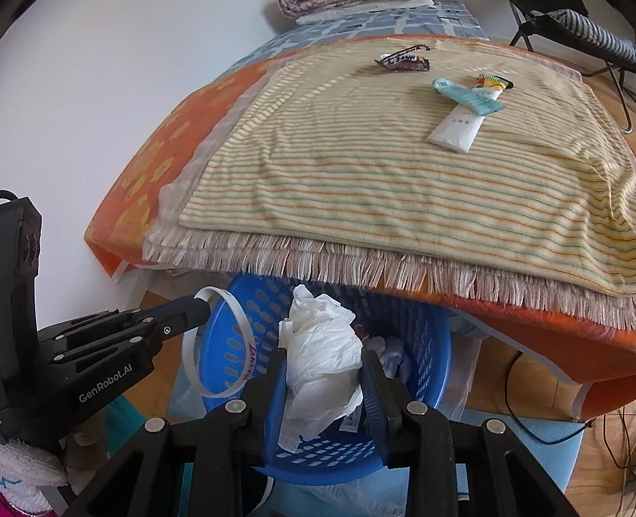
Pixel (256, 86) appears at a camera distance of 46.5 cm.
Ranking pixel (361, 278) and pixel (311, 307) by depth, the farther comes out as pixel (361, 278).
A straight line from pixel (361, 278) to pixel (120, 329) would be 17.3 cm long.
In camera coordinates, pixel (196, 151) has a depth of 39.4 cm.
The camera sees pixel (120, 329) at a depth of 14.3 cm.
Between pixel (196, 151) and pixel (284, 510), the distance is 66.0 cm.
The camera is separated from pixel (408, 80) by 29.4 cm.
